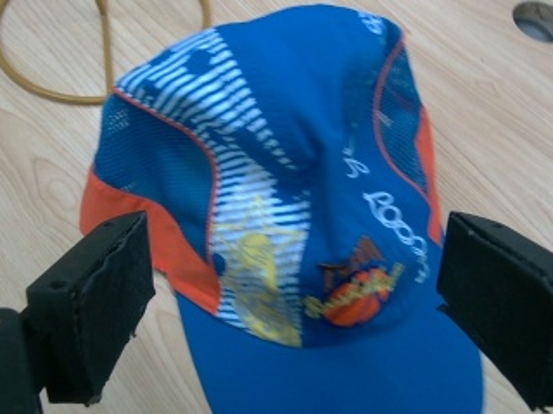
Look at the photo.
If I'm looking through this camera, how far away is the point at column 318, row 316? About 15.3 cm.
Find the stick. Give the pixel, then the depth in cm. This image doesn't seem to have a stick in it.
how much farther is the point at column 472, row 26 compared to the cap at column 286, row 214 About 16.8 cm.
